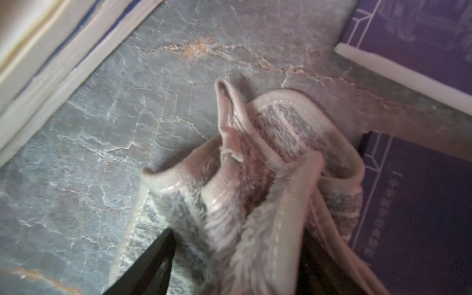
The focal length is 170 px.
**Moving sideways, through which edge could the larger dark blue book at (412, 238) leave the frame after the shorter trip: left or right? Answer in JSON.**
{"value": "right"}

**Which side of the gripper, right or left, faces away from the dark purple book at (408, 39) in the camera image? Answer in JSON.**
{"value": "left"}

